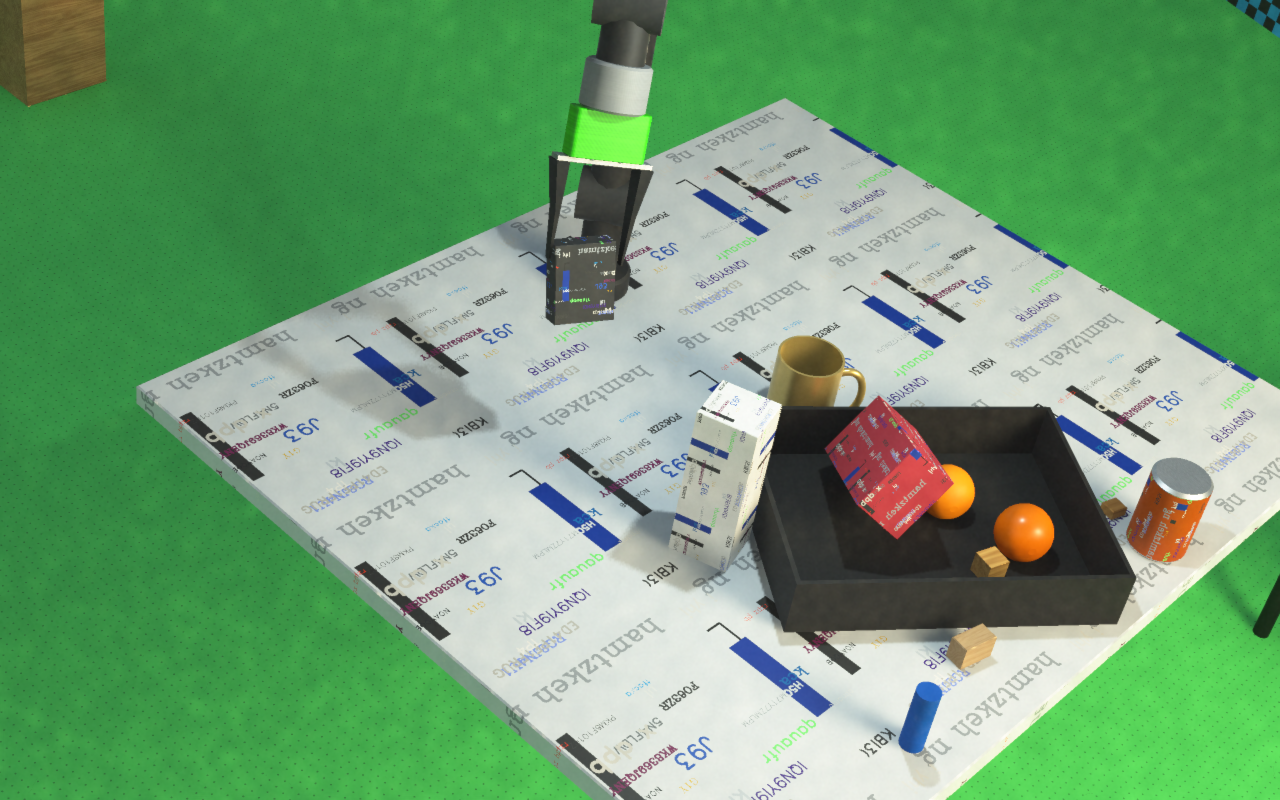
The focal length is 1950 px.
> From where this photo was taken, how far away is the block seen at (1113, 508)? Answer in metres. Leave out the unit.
2.38
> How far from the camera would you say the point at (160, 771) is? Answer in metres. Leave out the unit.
2.72
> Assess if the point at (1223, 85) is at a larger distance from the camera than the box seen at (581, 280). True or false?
True
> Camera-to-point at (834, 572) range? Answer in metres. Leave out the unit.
2.23
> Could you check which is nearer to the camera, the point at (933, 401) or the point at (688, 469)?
point at (688, 469)
